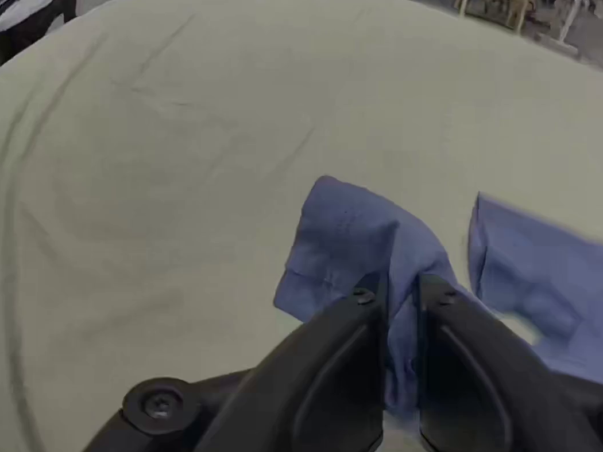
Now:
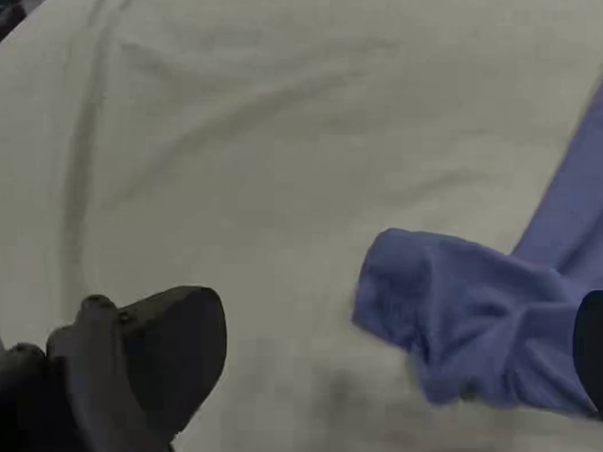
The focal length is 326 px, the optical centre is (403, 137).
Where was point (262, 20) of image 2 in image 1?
[129, 206]
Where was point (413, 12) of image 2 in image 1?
[246, 206]
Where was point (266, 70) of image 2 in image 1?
[130, 265]
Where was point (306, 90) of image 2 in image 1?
[157, 290]
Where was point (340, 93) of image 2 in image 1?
[179, 296]
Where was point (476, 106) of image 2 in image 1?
[278, 312]
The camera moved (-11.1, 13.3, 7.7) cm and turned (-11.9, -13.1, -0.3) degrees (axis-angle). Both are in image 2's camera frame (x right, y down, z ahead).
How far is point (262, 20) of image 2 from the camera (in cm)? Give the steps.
Same point in image 1: (129, 206)
Lens distortion: too large to triangulate
Depth by eye ~ 30.4 cm
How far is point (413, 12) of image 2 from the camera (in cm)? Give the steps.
Same point in image 1: (246, 206)
Lens distortion: too large to triangulate
Depth by eye ~ 32.4 cm
